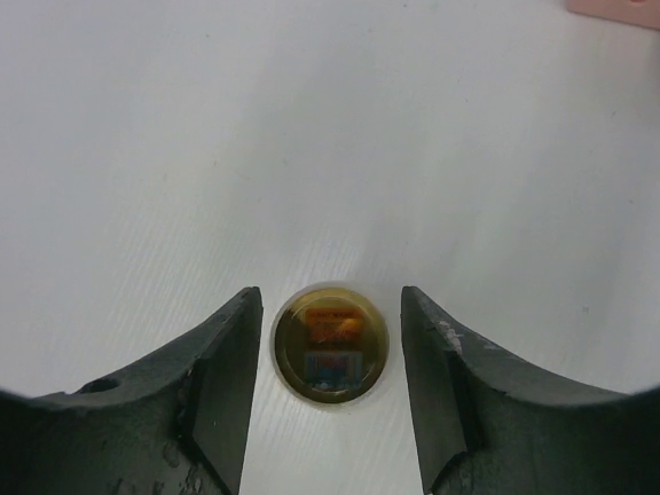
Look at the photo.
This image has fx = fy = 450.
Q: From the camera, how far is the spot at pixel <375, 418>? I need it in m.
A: 0.225
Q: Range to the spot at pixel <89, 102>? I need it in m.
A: 0.277
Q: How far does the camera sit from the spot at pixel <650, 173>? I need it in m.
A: 0.214
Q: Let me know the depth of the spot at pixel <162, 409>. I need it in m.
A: 0.064
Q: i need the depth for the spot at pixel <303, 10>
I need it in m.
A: 0.257
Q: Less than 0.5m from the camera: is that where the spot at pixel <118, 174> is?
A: yes
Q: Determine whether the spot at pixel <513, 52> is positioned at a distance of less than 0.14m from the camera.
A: no
